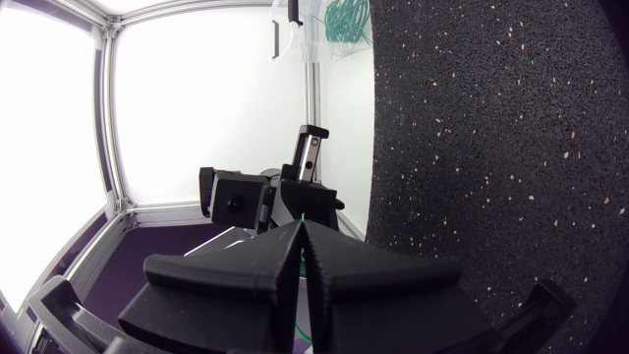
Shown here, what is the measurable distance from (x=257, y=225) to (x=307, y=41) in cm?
30.8

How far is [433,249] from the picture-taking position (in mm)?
276

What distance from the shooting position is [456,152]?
9.17 inches

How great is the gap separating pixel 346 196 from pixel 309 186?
44.4 cm

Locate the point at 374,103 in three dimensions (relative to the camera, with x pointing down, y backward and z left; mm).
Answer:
(-119, -402, -133)

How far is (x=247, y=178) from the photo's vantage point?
0.656 feet

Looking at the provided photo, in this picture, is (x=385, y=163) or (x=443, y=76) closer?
(x=443, y=76)

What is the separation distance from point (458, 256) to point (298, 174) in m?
0.24

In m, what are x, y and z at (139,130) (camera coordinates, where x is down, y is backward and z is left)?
(-0.123, -0.613, 0.578)

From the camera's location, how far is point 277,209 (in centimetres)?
16.4

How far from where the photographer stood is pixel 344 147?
1.915 ft

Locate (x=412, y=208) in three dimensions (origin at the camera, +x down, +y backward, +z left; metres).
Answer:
(0.070, -0.327, -0.173)

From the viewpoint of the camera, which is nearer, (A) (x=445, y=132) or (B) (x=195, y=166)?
(A) (x=445, y=132)

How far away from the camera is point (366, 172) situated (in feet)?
1.58

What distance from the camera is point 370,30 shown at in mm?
375

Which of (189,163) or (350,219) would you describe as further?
(189,163)

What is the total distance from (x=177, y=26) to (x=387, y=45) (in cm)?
67.9

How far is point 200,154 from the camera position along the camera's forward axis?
0.70 m

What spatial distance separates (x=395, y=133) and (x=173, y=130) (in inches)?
26.44

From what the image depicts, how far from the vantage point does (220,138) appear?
709 mm

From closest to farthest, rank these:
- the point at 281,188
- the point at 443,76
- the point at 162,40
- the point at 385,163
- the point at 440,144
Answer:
the point at 281,188, the point at 443,76, the point at 440,144, the point at 385,163, the point at 162,40

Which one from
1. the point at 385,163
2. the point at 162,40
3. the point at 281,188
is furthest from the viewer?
the point at 162,40

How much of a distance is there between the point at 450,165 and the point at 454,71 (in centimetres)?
12.1
